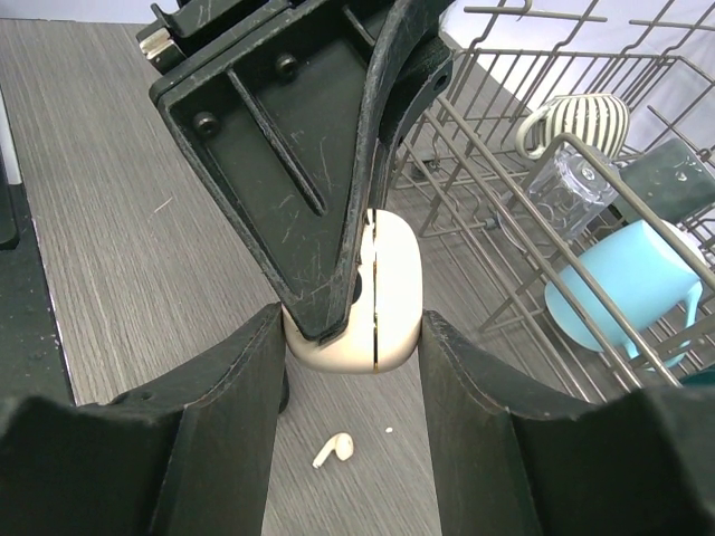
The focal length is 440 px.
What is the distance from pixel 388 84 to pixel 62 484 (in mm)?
124

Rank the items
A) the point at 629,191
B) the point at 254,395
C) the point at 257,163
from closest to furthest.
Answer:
the point at 254,395
the point at 257,163
the point at 629,191

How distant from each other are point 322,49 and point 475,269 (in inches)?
14.28

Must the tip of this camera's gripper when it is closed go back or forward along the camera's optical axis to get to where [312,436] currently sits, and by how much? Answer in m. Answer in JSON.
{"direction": "forward", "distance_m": 0.165}

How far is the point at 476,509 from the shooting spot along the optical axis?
76mm

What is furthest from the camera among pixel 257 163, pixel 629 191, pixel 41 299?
pixel 41 299

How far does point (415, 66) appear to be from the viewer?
0.165 m

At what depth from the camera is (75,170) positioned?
0.394m

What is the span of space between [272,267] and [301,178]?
2.7 cm

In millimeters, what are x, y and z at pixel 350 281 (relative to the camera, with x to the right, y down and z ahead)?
(-3, 4, 126)

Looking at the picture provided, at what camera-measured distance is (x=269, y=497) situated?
0.284 metres

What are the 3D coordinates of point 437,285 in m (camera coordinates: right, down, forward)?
(0.078, 0.018, 0.436)

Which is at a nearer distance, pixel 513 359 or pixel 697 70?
pixel 513 359

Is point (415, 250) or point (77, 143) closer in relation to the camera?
point (415, 250)

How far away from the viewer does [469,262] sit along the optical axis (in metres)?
0.466

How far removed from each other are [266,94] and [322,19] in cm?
2.7

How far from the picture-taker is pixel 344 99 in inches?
5.14

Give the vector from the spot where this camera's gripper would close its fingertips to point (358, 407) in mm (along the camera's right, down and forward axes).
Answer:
(2, 90, 189)

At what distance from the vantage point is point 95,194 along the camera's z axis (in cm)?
38.5

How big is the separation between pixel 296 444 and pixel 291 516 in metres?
0.045

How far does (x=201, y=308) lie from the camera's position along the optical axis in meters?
0.350

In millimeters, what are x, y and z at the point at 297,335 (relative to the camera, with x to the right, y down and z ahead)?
(-19, 21, 133)

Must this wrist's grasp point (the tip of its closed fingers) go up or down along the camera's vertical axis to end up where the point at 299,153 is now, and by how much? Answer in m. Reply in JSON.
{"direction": "up", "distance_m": 0.052}

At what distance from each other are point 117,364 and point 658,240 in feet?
1.340

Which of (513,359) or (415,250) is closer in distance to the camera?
(415,250)

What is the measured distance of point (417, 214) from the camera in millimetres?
489

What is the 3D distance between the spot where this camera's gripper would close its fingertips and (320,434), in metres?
0.199
